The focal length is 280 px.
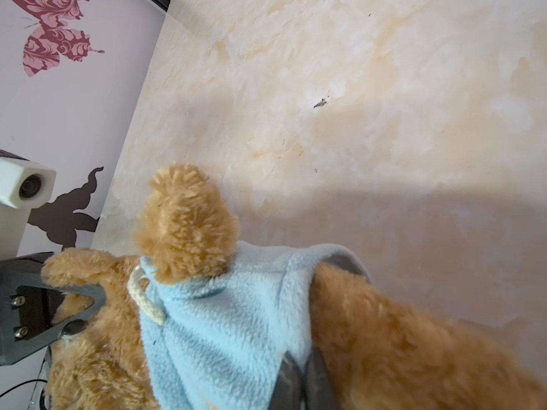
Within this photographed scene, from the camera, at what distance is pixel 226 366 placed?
0.101m

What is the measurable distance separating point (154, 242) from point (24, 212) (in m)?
0.198

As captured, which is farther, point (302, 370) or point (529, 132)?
point (529, 132)

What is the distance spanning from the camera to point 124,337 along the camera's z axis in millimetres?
178

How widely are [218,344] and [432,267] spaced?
0.395ft

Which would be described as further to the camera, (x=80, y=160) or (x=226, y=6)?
(x=80, y=160)

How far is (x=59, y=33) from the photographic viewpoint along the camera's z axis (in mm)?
604

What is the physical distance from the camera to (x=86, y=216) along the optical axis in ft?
2.208

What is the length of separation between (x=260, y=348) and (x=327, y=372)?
25mm

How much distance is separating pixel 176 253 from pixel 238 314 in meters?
0.038

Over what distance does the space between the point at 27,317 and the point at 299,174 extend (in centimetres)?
22.6

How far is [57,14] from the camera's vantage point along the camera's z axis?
0.600 metres

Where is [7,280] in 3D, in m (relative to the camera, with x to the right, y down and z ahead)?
(-0.185, 0.050, 0.219)

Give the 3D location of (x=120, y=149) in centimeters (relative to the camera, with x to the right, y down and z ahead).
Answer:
(-35.0, -12.0, 69.6)

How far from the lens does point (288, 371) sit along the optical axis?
81 mm

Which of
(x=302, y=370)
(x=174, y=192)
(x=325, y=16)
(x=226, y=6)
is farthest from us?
(x=226, y=6)

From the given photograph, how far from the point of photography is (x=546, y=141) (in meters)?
0.127

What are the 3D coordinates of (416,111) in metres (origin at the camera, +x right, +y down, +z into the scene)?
(0.097, -0.059, 0.180)

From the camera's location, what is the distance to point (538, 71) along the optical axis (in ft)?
0.444

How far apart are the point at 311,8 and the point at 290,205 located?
0.199 m

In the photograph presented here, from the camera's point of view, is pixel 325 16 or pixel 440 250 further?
pixel 325 16

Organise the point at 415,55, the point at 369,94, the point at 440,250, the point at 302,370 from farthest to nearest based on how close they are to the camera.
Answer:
the point at 369,94 → the point at 415,55 → the point at 440,250 → the point at 302,370

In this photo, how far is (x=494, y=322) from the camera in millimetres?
126
